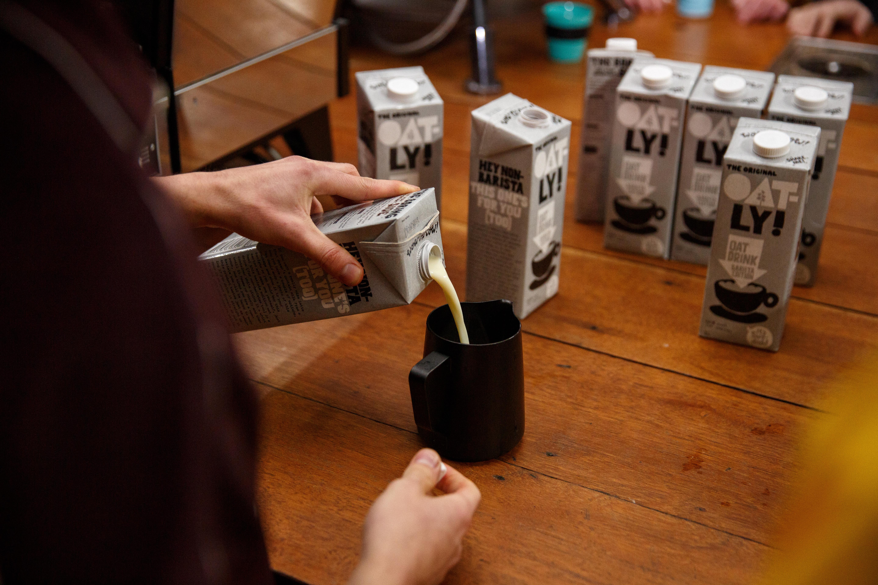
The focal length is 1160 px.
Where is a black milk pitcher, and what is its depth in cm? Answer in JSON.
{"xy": [470, 382], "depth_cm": 87.3}
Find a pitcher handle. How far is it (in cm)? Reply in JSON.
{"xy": [427, 387], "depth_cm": 85.7}
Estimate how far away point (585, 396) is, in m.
0.992
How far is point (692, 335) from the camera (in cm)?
107.6
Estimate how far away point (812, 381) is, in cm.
101.0
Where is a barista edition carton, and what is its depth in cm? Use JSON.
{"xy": [315, 290], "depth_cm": 92.6}
